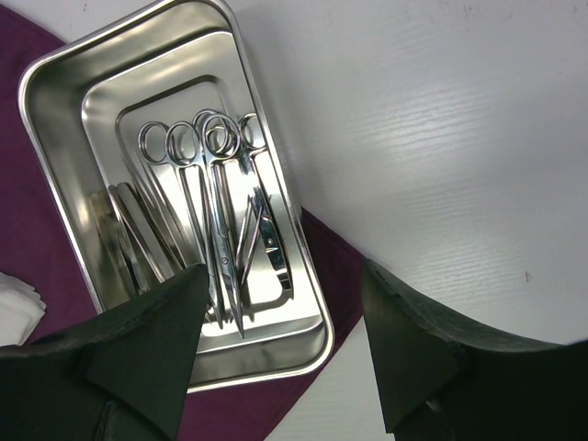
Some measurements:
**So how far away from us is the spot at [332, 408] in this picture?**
27.9 centimetres

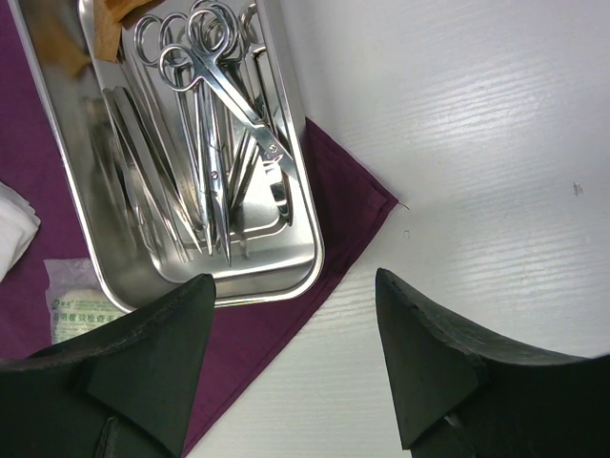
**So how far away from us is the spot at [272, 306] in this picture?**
26.1 centimetres

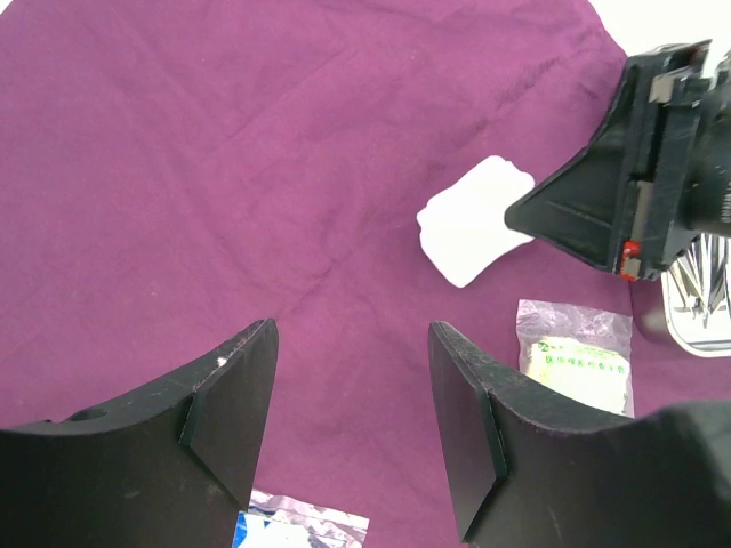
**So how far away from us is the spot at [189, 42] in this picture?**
33.6 centimetres

